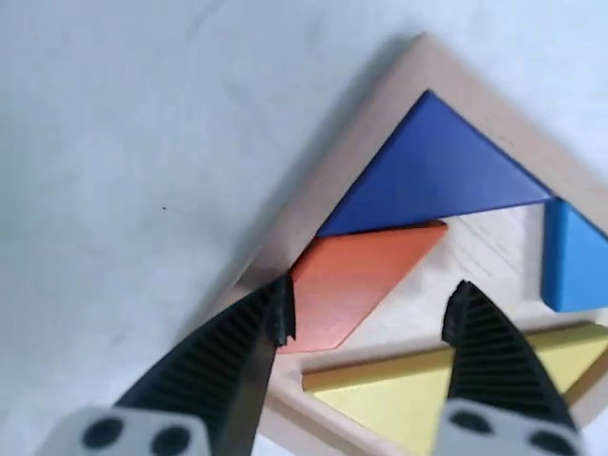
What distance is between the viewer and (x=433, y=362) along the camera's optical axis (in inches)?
5.54

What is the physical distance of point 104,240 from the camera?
12.6 cm

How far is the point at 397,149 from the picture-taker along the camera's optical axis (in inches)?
4.52

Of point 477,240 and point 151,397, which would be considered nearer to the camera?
point 151,397

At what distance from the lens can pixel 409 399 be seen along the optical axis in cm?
14.3

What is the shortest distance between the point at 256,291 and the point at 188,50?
2.63 inches

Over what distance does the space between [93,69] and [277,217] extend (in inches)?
2.48

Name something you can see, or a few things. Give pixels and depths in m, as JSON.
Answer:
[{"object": "orange parallelogram", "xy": [356, 286], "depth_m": 0.128}, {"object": "yellow triangle", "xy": [427, 385], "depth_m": 0.141}, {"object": "square wooden tray", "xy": [286, 221], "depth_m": 0.120}, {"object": "dark blue triangle", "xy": [437, 175], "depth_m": 0.118}]

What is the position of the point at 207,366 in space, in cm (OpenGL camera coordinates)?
(-2.3, -2.9, -9.1)

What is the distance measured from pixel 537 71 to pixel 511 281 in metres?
0.062

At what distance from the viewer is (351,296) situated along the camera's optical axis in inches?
5.09

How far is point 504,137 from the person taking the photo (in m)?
0.118

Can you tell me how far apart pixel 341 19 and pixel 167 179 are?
0.064 metres

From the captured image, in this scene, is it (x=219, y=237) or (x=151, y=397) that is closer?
(x=151, y=397)

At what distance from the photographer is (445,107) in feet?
0.370

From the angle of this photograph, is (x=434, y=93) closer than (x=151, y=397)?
No

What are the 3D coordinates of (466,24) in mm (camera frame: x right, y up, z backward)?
(40, 54, -113)

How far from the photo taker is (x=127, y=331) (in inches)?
5.29
